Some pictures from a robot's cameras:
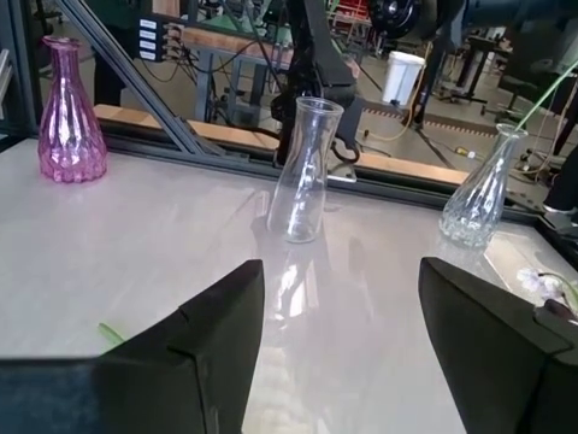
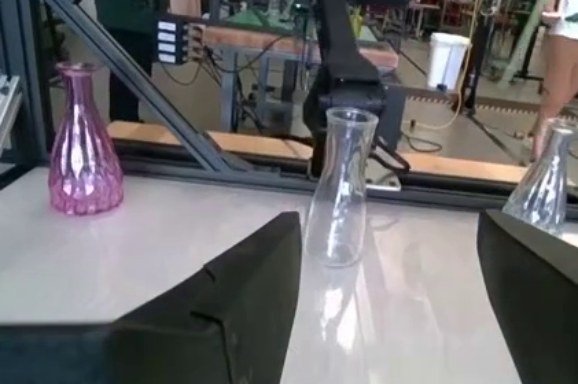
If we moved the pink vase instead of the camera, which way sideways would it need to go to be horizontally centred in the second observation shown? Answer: right
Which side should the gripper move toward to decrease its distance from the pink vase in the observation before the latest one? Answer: left
